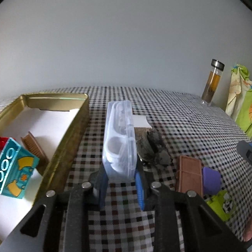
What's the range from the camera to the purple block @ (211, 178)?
About 13.2 centimeters

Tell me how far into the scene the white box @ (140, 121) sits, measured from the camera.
About 20.8 centimeters

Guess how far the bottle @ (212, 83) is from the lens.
About 38.3 centimeters

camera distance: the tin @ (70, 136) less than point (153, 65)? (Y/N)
Y

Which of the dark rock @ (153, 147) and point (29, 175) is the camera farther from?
The dark rock @ (153, 147)

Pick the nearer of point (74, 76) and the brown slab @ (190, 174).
The brown slab @ (190, 174)

